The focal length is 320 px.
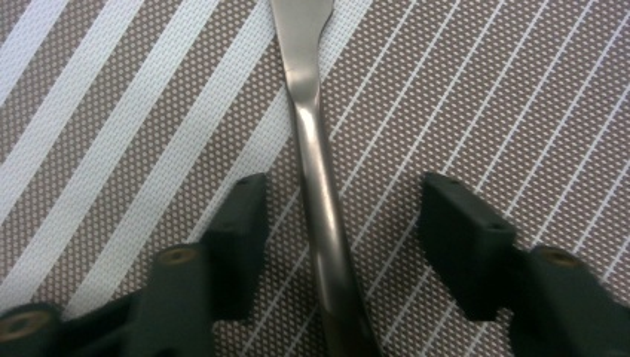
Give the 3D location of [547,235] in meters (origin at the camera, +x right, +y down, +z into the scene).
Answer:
(0.080, 0.019, 0.110)

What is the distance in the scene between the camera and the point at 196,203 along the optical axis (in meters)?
0.109

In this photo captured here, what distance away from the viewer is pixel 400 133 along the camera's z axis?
0.110 meters

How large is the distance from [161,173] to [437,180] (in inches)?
3.48

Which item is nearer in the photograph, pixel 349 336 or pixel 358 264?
pixel 349 336

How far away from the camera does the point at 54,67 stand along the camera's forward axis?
0.363 feet

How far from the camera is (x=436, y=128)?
11.0cm

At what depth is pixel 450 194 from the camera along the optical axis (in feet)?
0.260

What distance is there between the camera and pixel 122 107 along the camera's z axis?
0.110m

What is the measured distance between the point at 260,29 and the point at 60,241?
10.0cm

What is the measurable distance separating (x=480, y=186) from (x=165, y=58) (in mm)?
117

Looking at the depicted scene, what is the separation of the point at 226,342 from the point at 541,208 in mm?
116

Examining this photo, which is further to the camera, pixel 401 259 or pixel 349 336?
pixel 401 259

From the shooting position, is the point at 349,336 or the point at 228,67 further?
the point at 228,67

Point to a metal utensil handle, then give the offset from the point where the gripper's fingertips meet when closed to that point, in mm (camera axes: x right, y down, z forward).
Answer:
(315,179), offset (-8, -8, -23)

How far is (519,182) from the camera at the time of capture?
0.359ft

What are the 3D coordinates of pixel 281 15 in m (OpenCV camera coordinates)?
(-0.011, -0.056, 0.110)

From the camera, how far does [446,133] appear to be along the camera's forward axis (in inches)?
4.32

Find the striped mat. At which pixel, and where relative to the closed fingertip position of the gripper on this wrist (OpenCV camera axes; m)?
(483, 97), offset (0.049, -0.036, -0.002)
